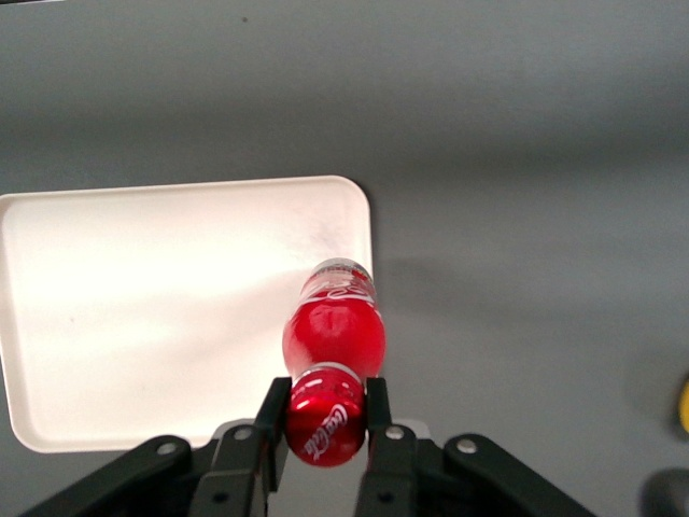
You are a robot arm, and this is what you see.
The spot at pixel (590,66) is how far from the camera?

I'd say 38.5 centimeters.

The spot at pixel (534,222) is how far from the camera?

I'd say 40.2 centimeters.

The spot at pixel (191,111) is how far from the camera?

I'd say 39.2 centimeters.

The spot at pixel (33,98) is how far from the camera?

I'd say 39.1 centimeters.

